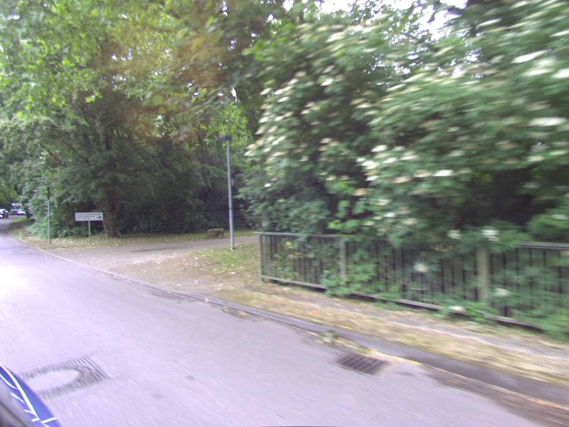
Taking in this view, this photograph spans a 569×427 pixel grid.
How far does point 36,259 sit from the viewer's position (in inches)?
509

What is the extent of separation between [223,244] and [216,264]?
583 centimetres

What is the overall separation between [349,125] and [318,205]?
48.9 inches

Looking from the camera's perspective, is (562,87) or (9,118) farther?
(9,118)

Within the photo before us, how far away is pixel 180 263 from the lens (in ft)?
33.6

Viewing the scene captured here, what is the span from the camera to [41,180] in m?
25.6

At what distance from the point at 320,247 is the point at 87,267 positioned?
317 inches

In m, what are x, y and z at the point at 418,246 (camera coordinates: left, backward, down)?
(-1.87, -4.84, 0.44)

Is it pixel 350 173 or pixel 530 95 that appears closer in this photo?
pixel 530 95

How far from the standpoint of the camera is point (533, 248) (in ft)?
12.4

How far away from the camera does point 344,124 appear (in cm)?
478

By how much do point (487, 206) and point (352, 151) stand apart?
3891mm

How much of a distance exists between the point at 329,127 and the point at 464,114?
1.80m

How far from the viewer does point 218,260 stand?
10.2 m

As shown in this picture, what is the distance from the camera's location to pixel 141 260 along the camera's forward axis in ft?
36.9

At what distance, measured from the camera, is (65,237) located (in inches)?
860

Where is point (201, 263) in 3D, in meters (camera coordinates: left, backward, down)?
(2.36, -10.38, 1.40)

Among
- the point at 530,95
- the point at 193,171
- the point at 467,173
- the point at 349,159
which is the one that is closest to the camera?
the point at 530,95

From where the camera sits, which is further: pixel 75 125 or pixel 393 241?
pixel 75 125

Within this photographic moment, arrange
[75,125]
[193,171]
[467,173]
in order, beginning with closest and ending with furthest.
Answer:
[467,173] < [75,125] < [193,171]

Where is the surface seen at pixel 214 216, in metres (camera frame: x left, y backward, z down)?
(5.20, -27.00, 0.22)

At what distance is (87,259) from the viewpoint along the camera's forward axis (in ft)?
40.1

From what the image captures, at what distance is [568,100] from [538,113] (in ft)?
0.83
